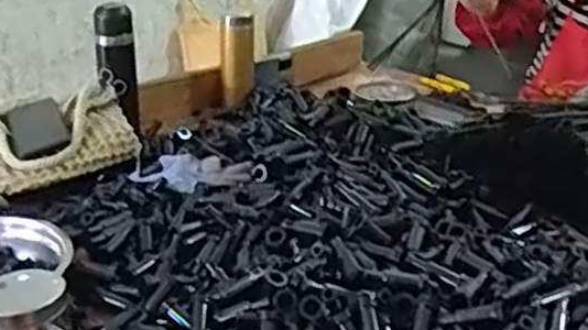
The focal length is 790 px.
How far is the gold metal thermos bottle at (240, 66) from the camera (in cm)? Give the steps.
Endpoints: (238, 14), (238, 105)
Real span ≈ 16.9 cm
Apparent span = 105 − 14 = 91 px
Distance from the camera = focal length × real span / apparent span = 790 × 16.9 / 91 = 146.7 cm
